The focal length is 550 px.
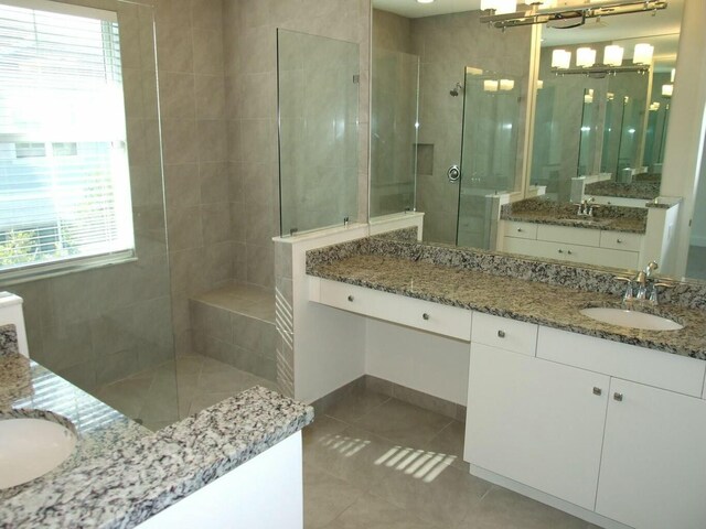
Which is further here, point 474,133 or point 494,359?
point 474,133

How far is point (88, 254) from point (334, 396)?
4.94ft

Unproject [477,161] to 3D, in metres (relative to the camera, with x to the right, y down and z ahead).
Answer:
(0.62, -0.52, 2.77)

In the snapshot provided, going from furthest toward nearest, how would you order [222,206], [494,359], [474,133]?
1. [222,206]
2. [474,133]
3. [494,359]

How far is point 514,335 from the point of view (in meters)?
2.16

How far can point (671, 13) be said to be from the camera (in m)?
2.16

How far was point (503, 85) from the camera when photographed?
8.52 ft

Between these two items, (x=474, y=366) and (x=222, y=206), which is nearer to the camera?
(x=474, y=366)

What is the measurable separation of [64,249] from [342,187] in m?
1.44

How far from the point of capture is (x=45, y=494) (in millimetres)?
704

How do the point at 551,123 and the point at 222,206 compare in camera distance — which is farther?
the point at 222,206

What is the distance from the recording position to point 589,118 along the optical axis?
2.41 metres

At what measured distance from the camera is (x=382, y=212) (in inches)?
124

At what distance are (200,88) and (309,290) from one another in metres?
1.83

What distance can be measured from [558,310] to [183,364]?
8.52ft

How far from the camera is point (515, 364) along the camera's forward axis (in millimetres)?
2188

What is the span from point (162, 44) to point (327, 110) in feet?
4.32

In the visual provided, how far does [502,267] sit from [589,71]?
0.94 meters

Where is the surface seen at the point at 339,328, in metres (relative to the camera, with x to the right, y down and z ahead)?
(-0.08, 0.36, 3.11)

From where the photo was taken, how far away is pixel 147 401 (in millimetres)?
2873

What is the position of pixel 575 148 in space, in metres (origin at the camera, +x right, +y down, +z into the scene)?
(0.99, -0.52, 2.46)

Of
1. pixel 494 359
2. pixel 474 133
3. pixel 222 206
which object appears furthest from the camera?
pixel 222 206

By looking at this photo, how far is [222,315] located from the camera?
12.2 ft
